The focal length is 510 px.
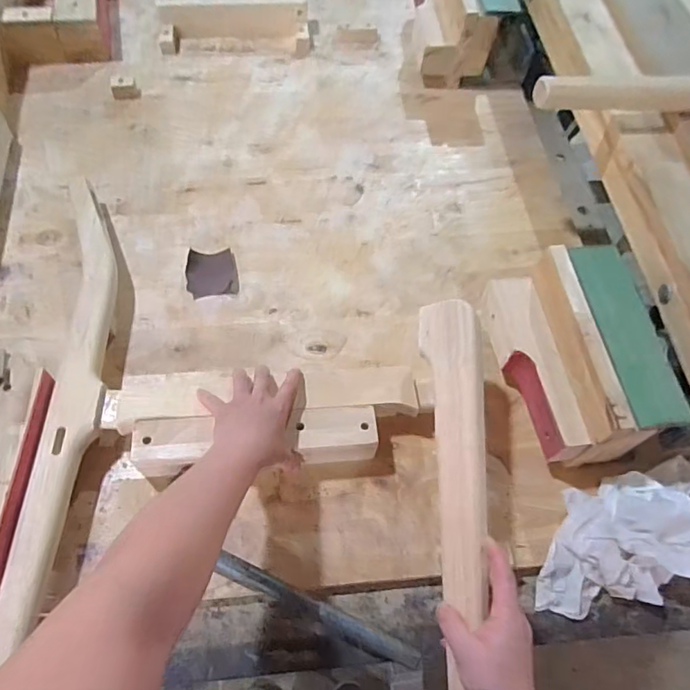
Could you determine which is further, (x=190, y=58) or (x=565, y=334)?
(x=190, y=58)

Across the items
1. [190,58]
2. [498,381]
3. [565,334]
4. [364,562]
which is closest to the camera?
[364,562]

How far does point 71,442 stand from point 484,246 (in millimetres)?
650

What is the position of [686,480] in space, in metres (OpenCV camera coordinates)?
(0.405, 0.164, 0.612)

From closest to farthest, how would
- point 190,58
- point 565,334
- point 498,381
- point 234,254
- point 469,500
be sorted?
point 469,500 → point 565,334 → point 498,381 → point 234,254 → point 190,58

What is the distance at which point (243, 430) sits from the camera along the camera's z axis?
1.629 ft

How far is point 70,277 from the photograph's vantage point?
0.77 metres

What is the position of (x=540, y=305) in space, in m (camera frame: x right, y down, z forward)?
(0.249, -0.046, 0.681)

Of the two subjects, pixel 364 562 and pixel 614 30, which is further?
pixel 614 30

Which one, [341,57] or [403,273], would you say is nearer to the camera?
[403,273]

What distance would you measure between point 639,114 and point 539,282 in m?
0.28

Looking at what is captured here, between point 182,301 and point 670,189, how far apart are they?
25.66 inches

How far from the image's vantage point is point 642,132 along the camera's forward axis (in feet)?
2.42

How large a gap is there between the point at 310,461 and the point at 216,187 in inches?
19.73

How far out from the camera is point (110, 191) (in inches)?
33.51

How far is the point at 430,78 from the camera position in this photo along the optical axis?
3.380 ft

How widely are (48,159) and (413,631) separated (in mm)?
911

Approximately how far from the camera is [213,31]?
105.5cm

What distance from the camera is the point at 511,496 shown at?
2.055 feet

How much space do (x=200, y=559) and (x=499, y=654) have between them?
0.858ft

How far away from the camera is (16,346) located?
0.69 metres

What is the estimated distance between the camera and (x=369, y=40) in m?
1.10

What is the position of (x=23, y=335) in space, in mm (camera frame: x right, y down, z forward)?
(-450, -10, 706)
